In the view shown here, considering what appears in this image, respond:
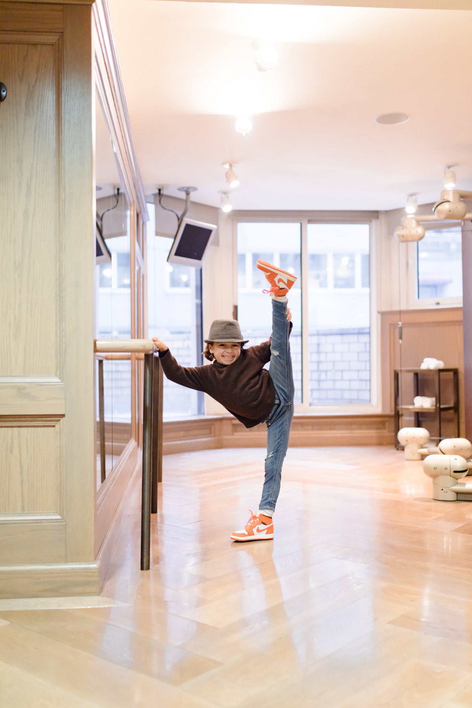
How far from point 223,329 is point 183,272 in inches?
150

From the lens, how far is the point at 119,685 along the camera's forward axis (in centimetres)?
156

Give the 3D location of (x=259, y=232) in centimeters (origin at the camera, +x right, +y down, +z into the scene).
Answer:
(25, -129, 691)

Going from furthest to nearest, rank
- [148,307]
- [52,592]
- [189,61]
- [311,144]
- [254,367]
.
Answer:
1. [148,307]
2. [311,144]
3. [189,61]
4. [254,367]
5. [52,592]

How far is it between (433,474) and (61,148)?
276cm

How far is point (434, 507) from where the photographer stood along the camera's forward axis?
12.0 feet

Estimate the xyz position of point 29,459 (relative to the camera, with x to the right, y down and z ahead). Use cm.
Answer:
(-71, 37, 224)

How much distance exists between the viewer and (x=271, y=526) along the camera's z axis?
9.74 feet

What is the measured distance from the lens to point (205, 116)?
4.19 metres

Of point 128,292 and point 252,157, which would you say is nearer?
point 128,292

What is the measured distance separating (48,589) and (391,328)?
520 centimetres

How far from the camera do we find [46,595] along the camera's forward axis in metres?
2.19

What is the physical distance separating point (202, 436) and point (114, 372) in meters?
3.17

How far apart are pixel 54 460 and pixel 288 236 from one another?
16.8 ft

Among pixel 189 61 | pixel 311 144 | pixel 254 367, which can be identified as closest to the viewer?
pixel 254 367

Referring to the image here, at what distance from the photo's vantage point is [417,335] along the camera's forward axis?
21.6ft

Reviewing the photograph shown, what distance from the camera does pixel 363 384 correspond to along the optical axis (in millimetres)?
6984

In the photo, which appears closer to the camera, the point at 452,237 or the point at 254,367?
the point at 254,367

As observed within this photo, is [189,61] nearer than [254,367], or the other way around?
[254,367]

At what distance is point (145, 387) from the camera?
2.51m

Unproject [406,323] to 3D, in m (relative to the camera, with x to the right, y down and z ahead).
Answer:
(1.74, -0.31, 6.64)

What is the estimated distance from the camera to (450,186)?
5297 mm

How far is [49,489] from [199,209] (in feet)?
15.4
